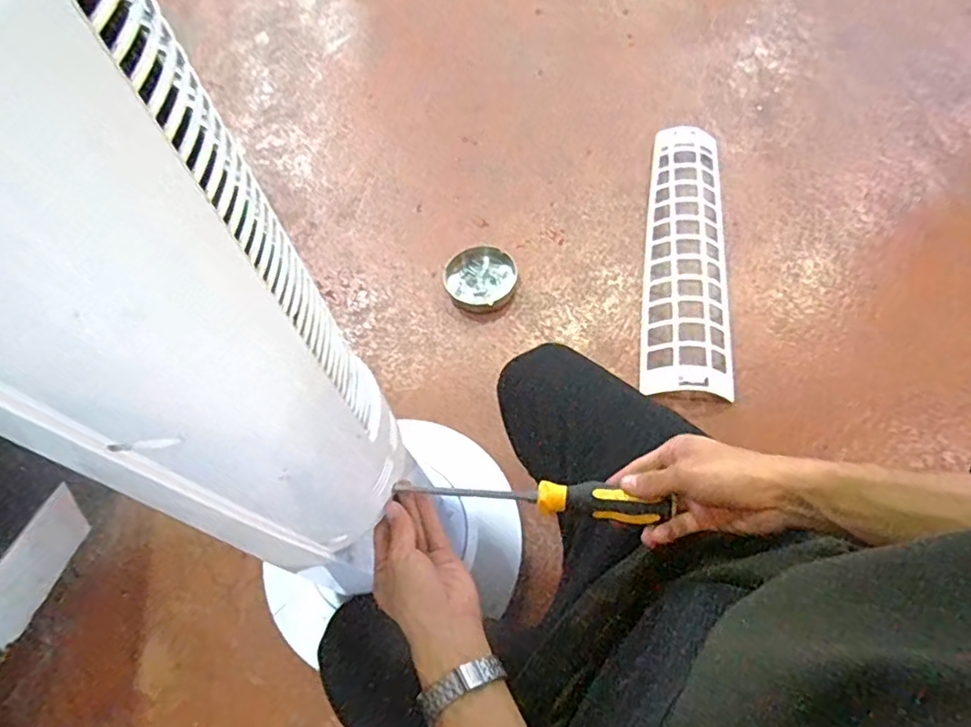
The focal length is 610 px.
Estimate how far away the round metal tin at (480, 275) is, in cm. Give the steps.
Edges: (442, 279), (518, 279)
Physical size ≈ 12.7 cm
Size in the image = 518 - 442 = 76 px
Depth = focal length · physical size / size in the image = 610 · 12.7 / 76 = 101.9 cm
